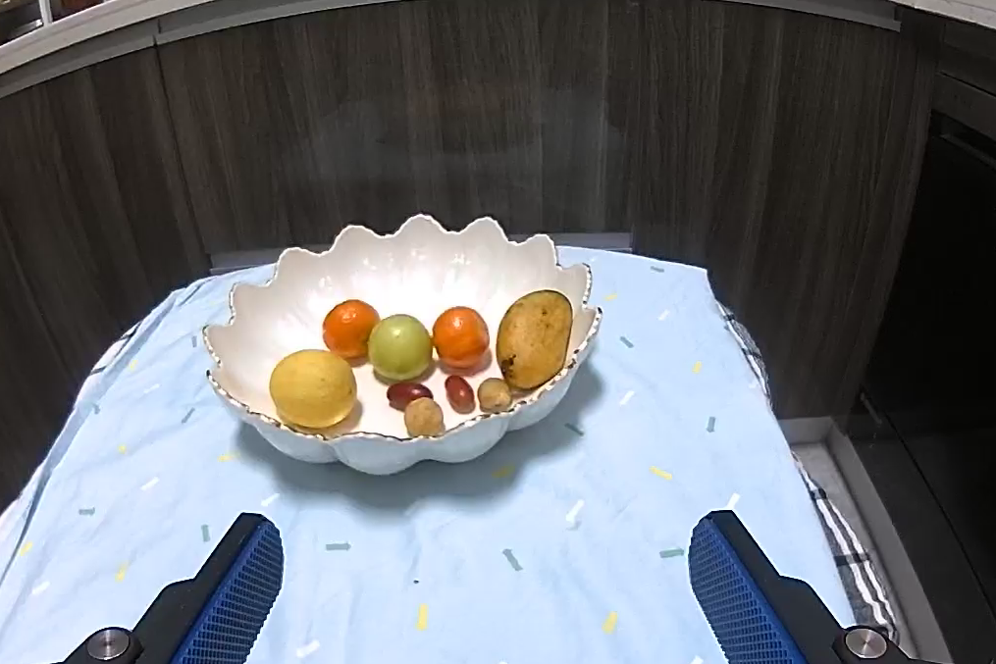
Ignore everything else; how wide is the green round fruit at pixel [402, 343], in mm? 46
What's the camera depth reading for the pale blue cloth at pixel [544, 556], in mm? 319
Give me the range from the camera to the mango at pixel [533, 334]. [mm] 402
Which is the far one, the green round fruit at pixel [402, 343] or the scalloped white bowl at pixel [424, 268]? scalloped white bowl
